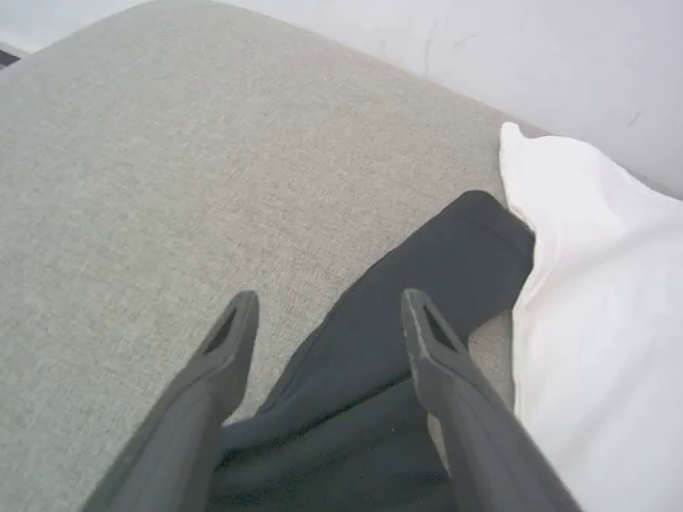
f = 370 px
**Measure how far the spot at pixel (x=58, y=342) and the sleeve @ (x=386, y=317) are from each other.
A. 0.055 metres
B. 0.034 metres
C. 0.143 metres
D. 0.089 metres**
C.

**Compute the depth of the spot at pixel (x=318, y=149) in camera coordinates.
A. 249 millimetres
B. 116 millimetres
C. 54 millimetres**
A.

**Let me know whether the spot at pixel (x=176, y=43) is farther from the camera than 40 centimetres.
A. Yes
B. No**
B.

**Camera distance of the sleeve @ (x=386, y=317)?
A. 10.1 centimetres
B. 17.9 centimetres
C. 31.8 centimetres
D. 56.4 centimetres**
B.

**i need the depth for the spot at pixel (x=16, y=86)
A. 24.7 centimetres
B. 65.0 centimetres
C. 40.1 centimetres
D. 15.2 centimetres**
A.

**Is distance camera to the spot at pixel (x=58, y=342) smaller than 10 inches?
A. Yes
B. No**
A.

